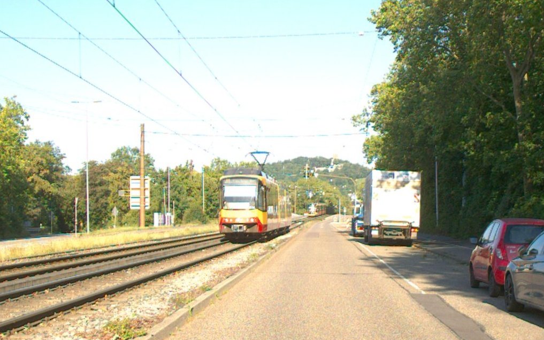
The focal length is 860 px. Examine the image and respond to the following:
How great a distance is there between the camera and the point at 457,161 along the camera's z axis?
177 ft

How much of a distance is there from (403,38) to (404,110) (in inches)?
689

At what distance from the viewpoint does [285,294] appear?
16.4 metres

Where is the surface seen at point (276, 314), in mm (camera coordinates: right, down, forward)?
(72, 2127, 13256)

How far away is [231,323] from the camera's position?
1198cm

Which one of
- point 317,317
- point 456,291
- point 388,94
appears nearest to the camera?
point 317,317

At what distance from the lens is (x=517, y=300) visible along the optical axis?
14.1m

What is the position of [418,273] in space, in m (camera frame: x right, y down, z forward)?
(4.09, 2.74, 23.82)

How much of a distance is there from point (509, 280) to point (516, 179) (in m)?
26.8

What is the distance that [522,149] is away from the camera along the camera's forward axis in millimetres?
38677

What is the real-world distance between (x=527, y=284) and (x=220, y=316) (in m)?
4.82

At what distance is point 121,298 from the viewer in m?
15.0

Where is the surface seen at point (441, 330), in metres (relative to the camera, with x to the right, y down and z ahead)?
(2.31, 2.08, 11.65)

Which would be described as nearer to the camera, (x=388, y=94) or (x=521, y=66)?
(x=521, y=66)

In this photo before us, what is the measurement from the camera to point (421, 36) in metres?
47.2

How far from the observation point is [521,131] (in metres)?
39.3

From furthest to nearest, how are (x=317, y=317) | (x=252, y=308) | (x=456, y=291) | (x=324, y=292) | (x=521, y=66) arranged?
1. (x=521, y=66)
2. (x=456, y=291)
3. (x=324, y=292)
4. (x=252, y=308)
5. (x=317, y=317)

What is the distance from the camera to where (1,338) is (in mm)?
10135

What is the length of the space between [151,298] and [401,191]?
103ft

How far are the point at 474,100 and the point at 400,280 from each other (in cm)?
2275

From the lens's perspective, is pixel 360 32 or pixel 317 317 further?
pixel 360 32

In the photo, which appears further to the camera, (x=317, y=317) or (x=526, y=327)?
(x=317, y=317)

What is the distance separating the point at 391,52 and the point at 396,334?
4507 cm
